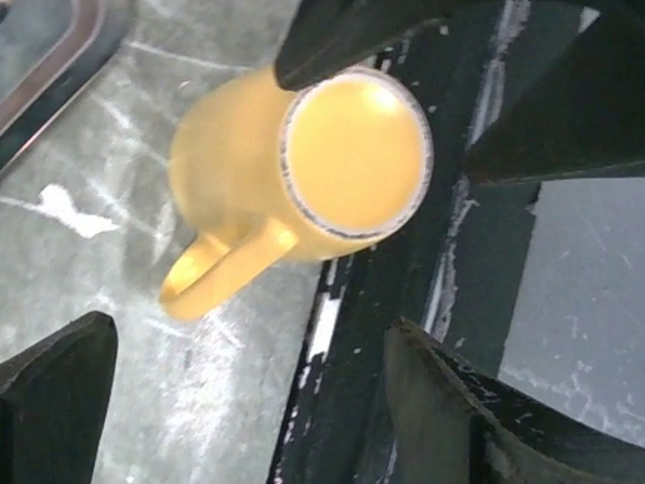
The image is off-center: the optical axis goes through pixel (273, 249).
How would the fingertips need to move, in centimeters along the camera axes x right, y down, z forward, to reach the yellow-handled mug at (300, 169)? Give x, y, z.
(1.4, -4.2, 4.9)
